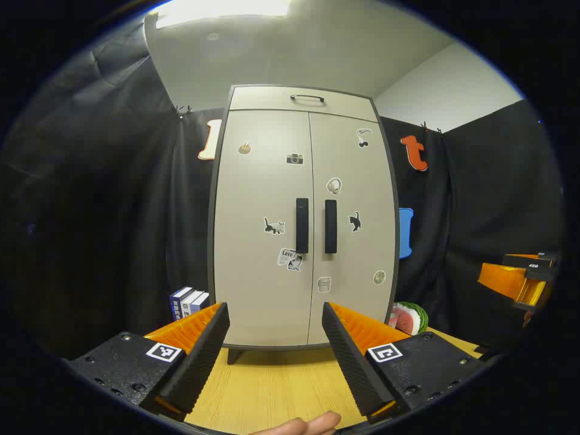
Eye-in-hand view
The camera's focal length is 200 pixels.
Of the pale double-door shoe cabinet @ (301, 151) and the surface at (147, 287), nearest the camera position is the pale double-door shoe cabinet @ (301, 151).
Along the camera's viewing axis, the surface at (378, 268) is 19 in out.
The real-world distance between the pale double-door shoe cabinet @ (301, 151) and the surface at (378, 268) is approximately 17 in.
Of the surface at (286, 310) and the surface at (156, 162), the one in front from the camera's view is the surface at (286, 310).
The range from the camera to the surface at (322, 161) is 20 in.
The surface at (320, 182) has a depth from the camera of 19 in.
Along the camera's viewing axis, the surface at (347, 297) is 19 in out.
